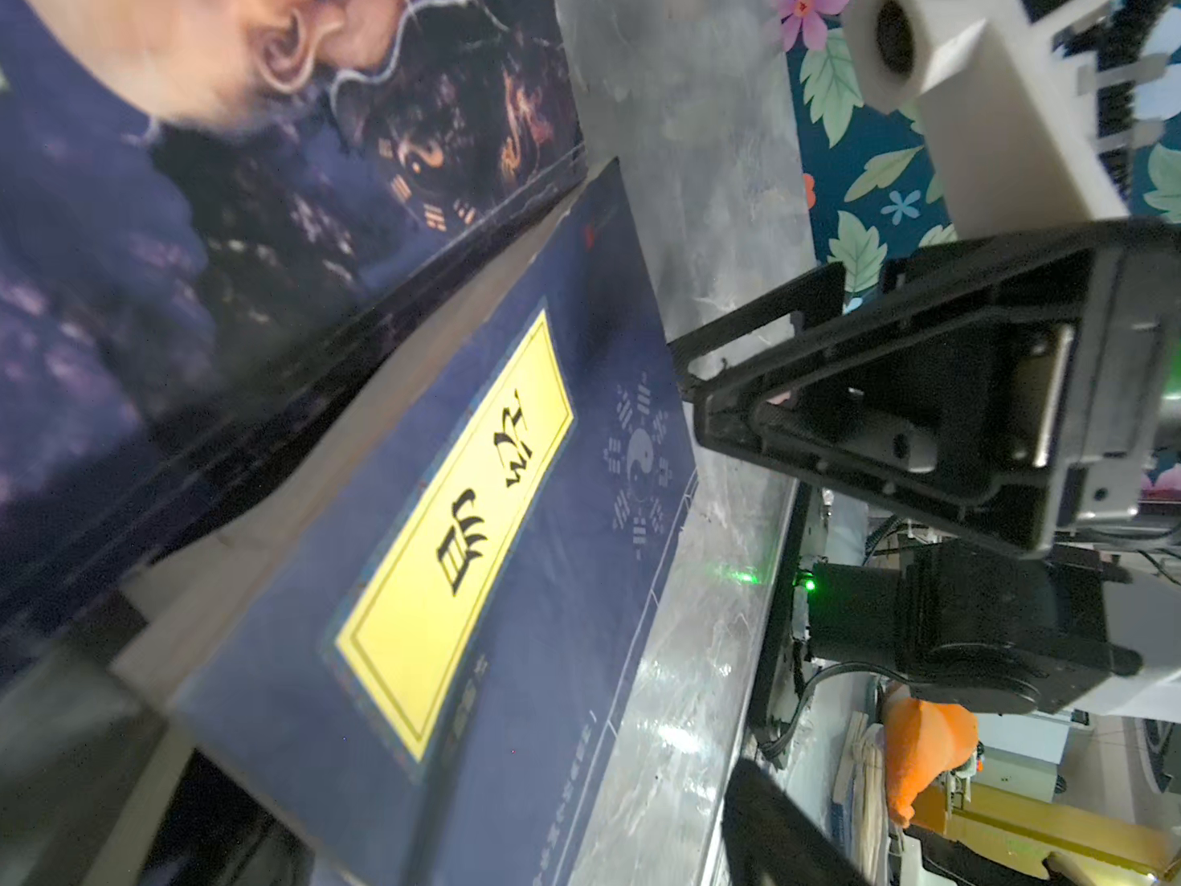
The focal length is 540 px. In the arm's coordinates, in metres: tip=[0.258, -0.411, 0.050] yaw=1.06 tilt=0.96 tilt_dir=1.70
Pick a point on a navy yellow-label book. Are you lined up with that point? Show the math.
Navy yellow-label book: pixel (408, 696)
Where the gripper would land if it went straight down: (468, 772)
Gap right in the image ≈ -0.016 m
Gap up in the image ≈ 0.017 m
Image right, in the arm's axes = (cos(yaw), sin(yaw)) = (cos(1.06), sin(1.06)) = (0.489, 0.872)
Image up, in the arm's axes = (-sin(yaw), cos(yaw)) = (-0.872, 0.489)
Move = gap right × image right + gap up × image up = -0.016 × (0.489, 0.872) + 0.017 × (-0.872, 0.489) = (-0.023, -0.006) m
New position = tip + move = (0.258, -0.411) + (-0.023, -0.006) = (0.235, -0.417) m
Length of the move = √((-0.023)² + (-0.006)²) = 0.024 m
Lined up (within 0.02 m)? 0.024 ≥ 0.02, so no
